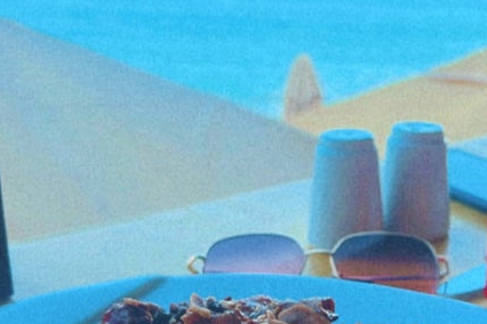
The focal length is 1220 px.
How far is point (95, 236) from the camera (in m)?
0.750
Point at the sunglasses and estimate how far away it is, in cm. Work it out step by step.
Location: (343, 259)
Edges: (190, 259), (446, 264)
Size in the image = sqrt((446 - 190)**2 + (264 - 259)**2) = 256 px
Real size ~ 14.5 cm
Distance from the camera = focal length * real size / size in the image = 1220 * 14.5 / 256 = 69.1 cm
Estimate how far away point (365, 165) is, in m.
0.733
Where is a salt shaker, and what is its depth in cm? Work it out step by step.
Location: (416, 181)
Edges: (414, 122), (420, 236)
Size in the image = sqrt((420 - 414)**2 + (236 - 122)**2) = 114 px
Real size ~ 7.1 cm
Distance from the camera = focal length * real size / size in the image = 1220 * 7.1 / 114 = 76.0 cm
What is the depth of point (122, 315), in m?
0.529
